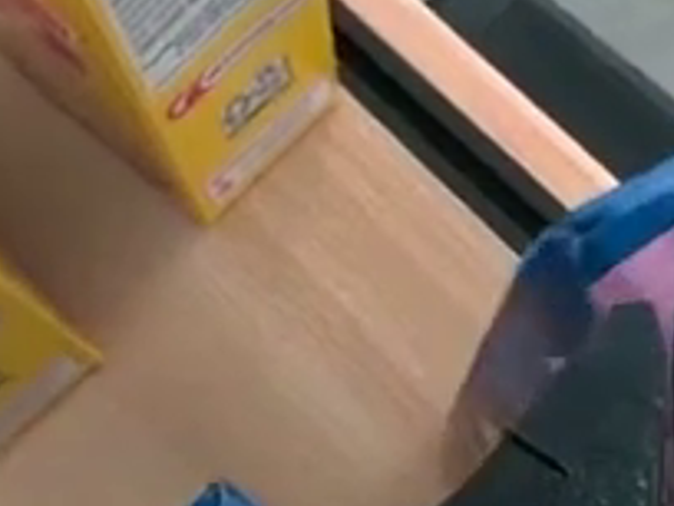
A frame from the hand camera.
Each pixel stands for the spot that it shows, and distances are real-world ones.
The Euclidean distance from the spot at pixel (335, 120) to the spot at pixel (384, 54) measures 0.04 meters.
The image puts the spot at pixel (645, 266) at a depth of 0.11 meters.
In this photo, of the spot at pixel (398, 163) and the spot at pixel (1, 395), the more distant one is the spot at pixel (398, 163).
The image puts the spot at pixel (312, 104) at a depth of 0.24 meters.
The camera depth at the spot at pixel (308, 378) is 0.24 meters.
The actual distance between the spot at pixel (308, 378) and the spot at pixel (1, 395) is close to 0.06 meters.
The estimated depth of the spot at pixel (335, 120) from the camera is 0.25 meters.
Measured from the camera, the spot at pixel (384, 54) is 0.29 meters away.
